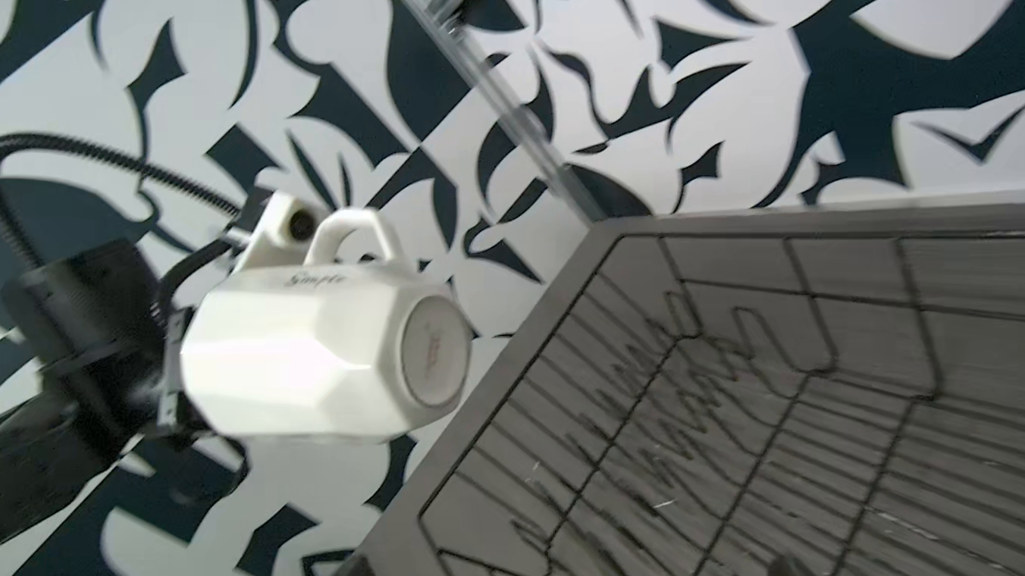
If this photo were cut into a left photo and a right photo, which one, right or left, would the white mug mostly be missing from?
right
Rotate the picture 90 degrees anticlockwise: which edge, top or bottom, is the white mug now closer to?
bottom
